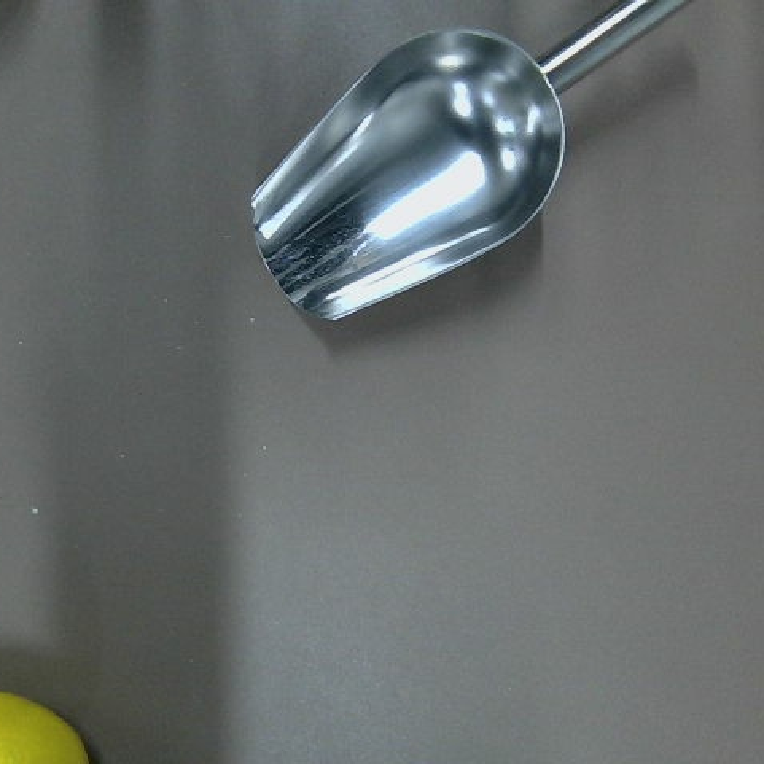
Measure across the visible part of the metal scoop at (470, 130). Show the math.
Actual size ≈ 9.5 cm
Edge pixels: (395, 49), (542, 208)
Apparent size = sqrt((542 - 395)^2 + (208 - 49)^2) = 217 px
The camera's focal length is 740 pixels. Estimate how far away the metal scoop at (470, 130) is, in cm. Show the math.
Distance from the camera = focal length * actual size / apparent size = 740 * 9.5 / 217 = 32.4 cm
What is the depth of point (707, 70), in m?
0.356
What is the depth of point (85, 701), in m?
0.368
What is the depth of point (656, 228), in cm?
35.8
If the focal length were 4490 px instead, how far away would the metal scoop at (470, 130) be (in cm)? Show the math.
Distance from the camera = focal length * actual size / apparent size = 4490 * 9.5 / 217 = 196.6 cm
